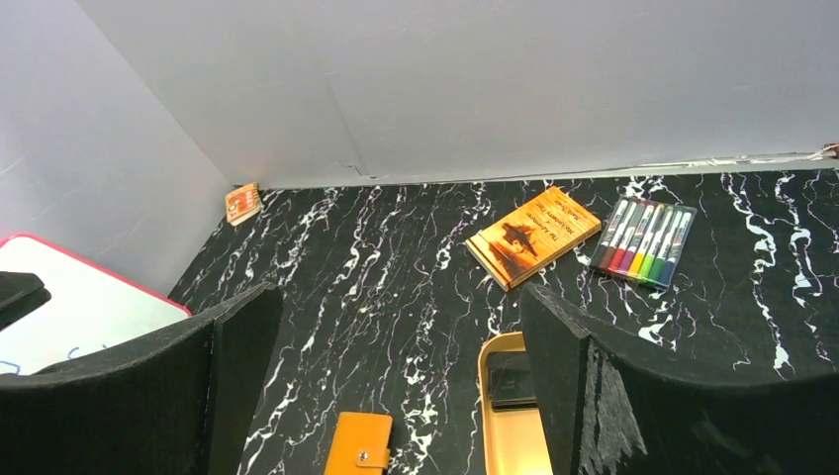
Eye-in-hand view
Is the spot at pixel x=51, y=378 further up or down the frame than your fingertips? Down.
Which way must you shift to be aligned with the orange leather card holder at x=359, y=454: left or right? Left.
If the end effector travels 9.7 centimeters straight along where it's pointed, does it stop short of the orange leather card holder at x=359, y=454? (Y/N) N.
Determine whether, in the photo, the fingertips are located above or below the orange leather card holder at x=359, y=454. Above.
